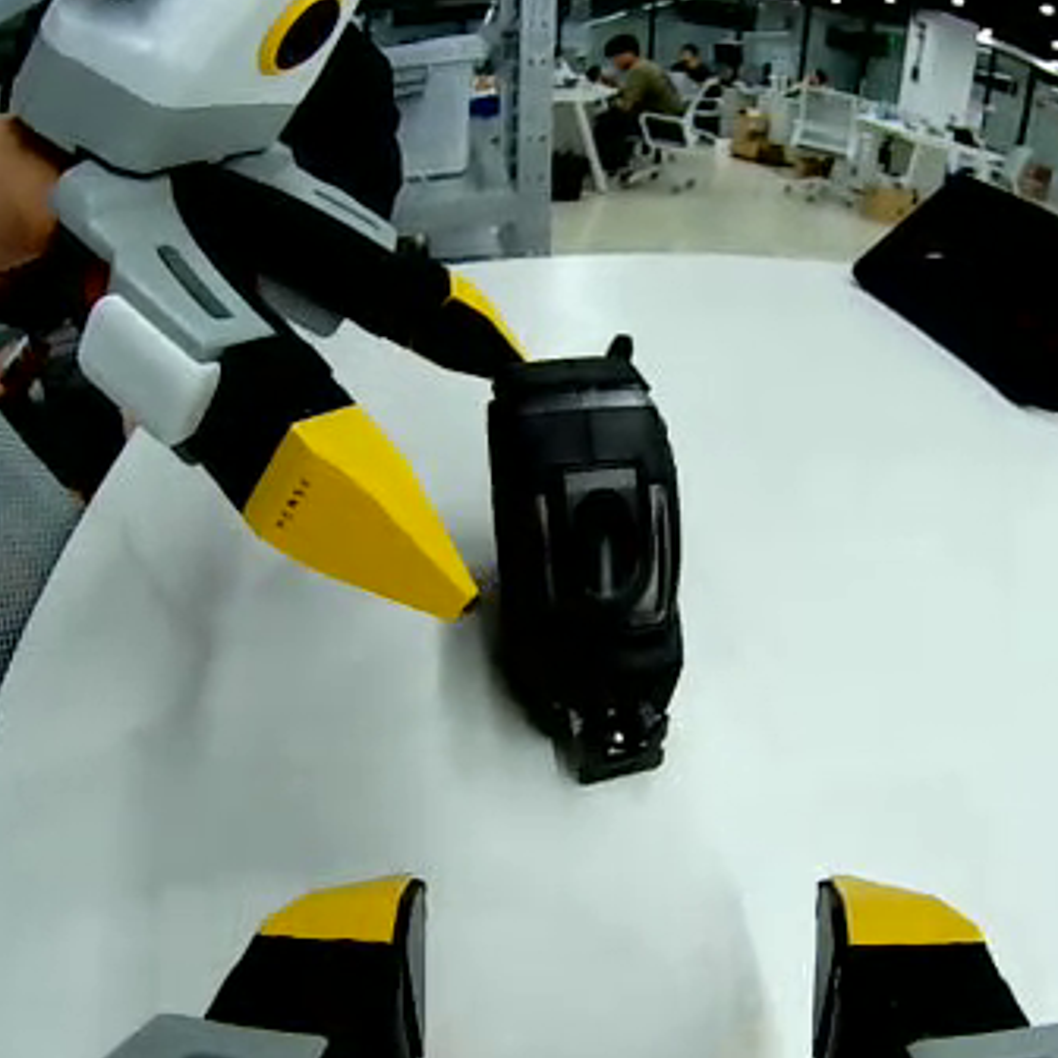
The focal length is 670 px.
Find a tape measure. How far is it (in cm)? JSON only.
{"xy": [580, 562], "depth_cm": 15.9}
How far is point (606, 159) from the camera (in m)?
3.606
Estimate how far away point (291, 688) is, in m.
0.195
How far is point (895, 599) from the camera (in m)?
0.238
